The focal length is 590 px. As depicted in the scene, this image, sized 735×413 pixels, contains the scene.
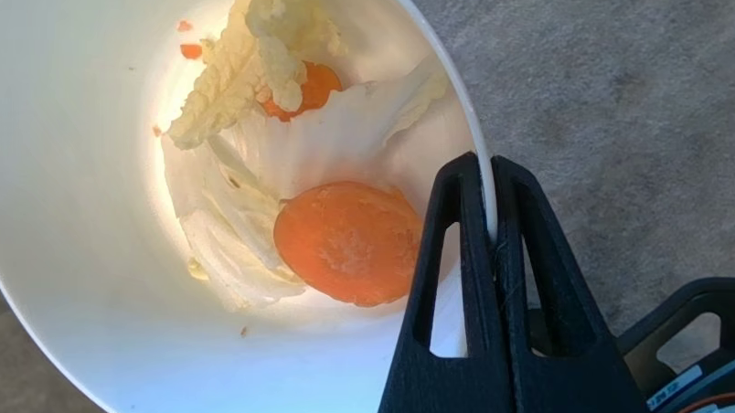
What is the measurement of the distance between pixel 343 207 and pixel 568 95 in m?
0.639

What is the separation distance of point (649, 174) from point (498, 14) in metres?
0.282

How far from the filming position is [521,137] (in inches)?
29.52

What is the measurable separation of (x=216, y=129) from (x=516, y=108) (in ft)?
2.069

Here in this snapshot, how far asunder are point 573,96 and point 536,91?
48 mm

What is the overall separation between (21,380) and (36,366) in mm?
41

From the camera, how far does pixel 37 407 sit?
40.01 inches

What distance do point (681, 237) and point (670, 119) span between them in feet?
0.518

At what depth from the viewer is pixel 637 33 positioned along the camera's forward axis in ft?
2.210

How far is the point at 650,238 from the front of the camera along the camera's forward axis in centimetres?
74.0

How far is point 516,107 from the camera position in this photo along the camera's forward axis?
74.0 cm

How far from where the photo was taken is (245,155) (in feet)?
0.534

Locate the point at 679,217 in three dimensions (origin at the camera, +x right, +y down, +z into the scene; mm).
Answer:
(408, 14, 723)

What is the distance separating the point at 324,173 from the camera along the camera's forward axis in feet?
0.516

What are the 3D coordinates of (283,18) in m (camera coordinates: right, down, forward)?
(-0.021, -0.048, 0.151)

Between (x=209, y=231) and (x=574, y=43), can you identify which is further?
(x=574, y=43)

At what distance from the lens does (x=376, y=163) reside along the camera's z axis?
15.5 centimetres

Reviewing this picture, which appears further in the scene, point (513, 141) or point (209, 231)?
point (513, 141)

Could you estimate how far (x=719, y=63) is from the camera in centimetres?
65.5

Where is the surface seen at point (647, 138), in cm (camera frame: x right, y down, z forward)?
(35.8, -8.7, 70.9)
